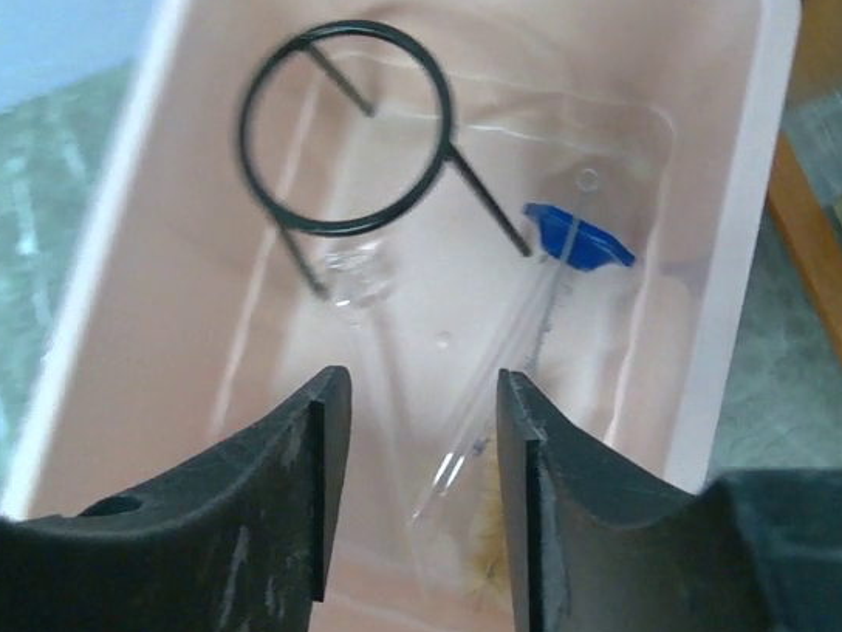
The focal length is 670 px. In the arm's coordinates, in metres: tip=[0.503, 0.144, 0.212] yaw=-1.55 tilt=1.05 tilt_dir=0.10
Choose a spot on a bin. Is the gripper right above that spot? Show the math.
Bin: at (607, 41)
Spot straight below the gripper: (497, 405)
Offset right in the image ~ 0.054 m
Offset up in the image ~ 0.143 m
Image right, in the arm's axes = (cos(yaw), sin(yaw)) = (cos(-1.55), sin(-1.55)) = (0.021, -1.000)
Image up, in the arm's axes = (-sin(yaw), cos(yaw)) = (1.000, 0.021)
Move = offset right * image right + offset up * image up = 0.054 * (0.021, -1.000) + 0.143 * (1.000, 0.021) = (0.144, -0.051) m
New position = tip + move = (0.503, 0.144) + (0.144, -0.051) = (0.647, 0.093) m
Distance to move = sqrt(0.144**2 + (-0.051)**2) = 0.153 m
Lined up (within 0.02 m)? 0.153 >= 0.02, so no
